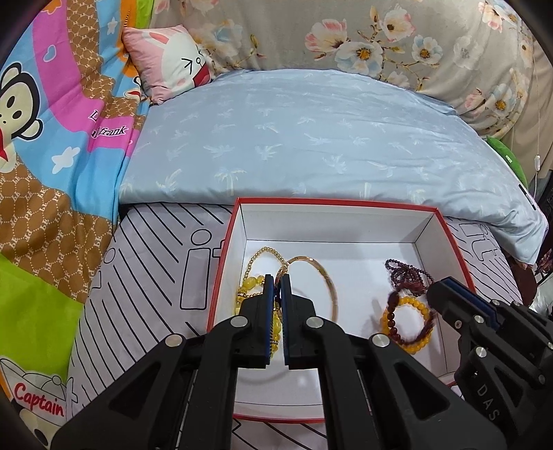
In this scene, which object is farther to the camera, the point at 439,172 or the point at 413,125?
the point at 413,125

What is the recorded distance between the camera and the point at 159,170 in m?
0.28

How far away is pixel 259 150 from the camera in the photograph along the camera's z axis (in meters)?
0.31

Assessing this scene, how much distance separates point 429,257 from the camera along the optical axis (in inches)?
8.16

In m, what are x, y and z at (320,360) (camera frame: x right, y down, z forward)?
(0.015, 0.047, 0.063)

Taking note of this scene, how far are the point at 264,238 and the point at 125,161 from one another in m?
0.29

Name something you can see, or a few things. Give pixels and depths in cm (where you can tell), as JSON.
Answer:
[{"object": "cartoon monkey blanket", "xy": [52, 156]}, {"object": "yellow bead bracelet", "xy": [249, 284]}, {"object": "light blue quilt", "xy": [311, 138], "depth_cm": 34.5}, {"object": "thin gold bangle", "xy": [332, 287]}, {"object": "amber bead bracelet", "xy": [415, 305]}, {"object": "pink rabbit pillow", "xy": [169, 59], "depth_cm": 49.0}]

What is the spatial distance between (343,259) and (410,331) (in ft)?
0.37

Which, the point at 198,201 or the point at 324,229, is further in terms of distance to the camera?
the point at 198,201

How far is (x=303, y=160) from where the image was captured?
297mm

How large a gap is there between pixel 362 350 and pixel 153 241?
0.858 ft

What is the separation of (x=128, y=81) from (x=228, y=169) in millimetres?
558

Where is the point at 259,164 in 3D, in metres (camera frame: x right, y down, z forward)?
(-0.024, -0.083, 0.288)

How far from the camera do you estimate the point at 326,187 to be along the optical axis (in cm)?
25.7

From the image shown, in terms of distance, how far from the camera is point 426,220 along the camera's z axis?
0.684 ft

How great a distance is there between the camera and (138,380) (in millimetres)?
43

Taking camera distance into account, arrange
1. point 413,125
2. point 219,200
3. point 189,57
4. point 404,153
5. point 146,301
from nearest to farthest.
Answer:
1. point 146,301
2. point 219,200
3. point 404,153
4. point 413,125
5. point 189,57

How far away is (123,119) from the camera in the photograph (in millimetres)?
340
